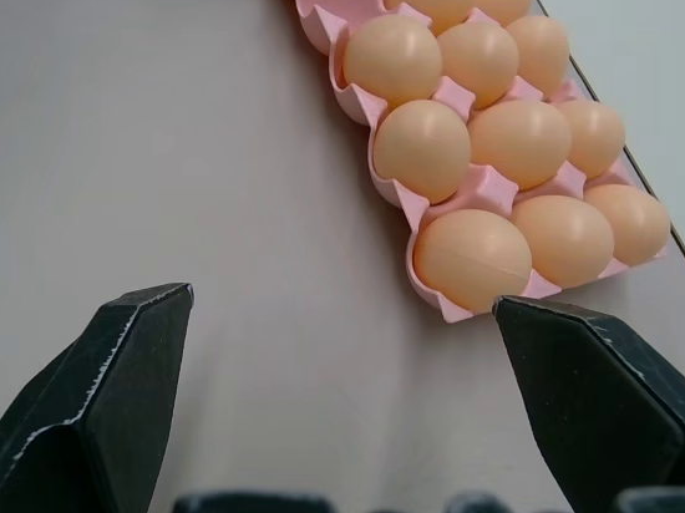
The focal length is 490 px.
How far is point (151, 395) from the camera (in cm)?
7.7
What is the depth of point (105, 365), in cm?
6.4
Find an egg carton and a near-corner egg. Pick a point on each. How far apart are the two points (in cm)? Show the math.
Egg carton: at (485, 191), depth ≈ 19.7 cm
Near-corner egg: at (639, 222), depth ≈ 20.9 cm
Offset across the image ≈ 7.2 cm
Depth offset = 20.9 − 19.7 = 1.2 cm
Distance = √(offset across the image² + depth offset²) = √(7.2² + 1.2²) = 7.3 cm
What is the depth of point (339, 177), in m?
0.22
